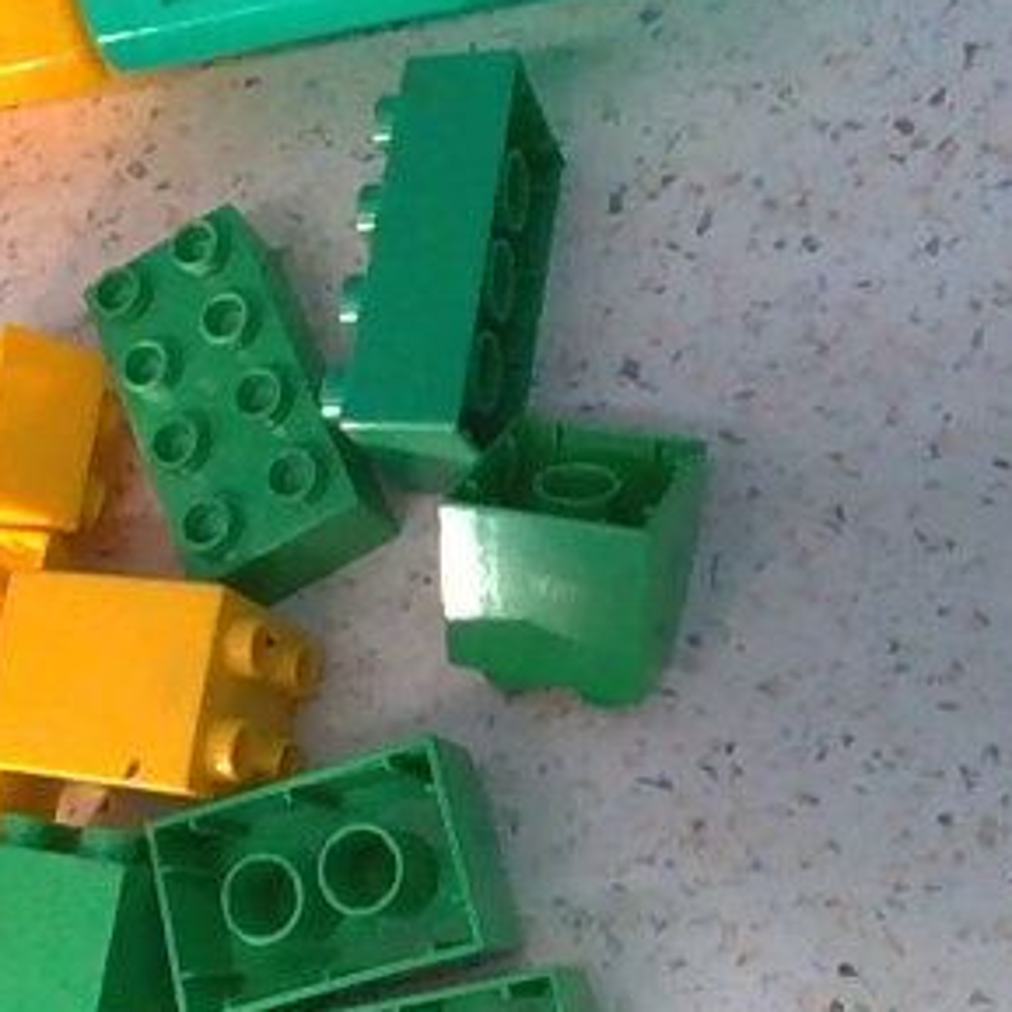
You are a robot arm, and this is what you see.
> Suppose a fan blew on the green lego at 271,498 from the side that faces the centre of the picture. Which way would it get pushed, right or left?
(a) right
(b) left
(b)
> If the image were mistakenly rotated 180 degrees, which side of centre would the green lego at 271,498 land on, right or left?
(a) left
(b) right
(b)
